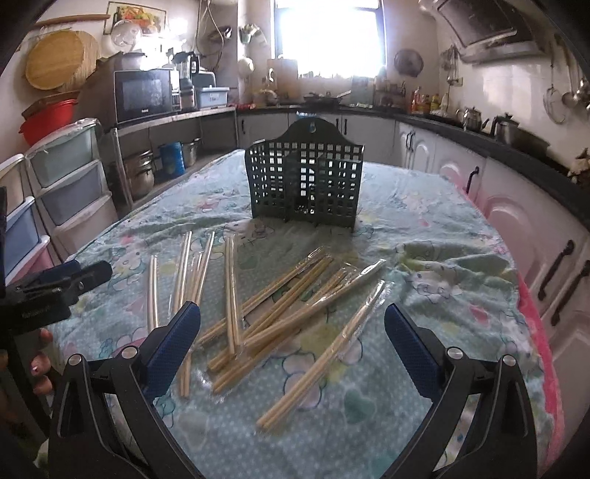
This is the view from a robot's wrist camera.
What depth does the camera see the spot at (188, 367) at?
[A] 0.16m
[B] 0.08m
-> A
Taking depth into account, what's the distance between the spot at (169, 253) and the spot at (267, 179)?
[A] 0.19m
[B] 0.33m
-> A
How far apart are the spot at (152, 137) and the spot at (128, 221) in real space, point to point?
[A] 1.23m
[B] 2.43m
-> A
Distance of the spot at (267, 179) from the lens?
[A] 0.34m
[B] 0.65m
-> A
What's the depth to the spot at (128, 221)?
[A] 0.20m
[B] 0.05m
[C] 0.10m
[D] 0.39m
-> D
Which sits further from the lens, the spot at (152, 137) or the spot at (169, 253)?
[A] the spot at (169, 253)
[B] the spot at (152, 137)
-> B
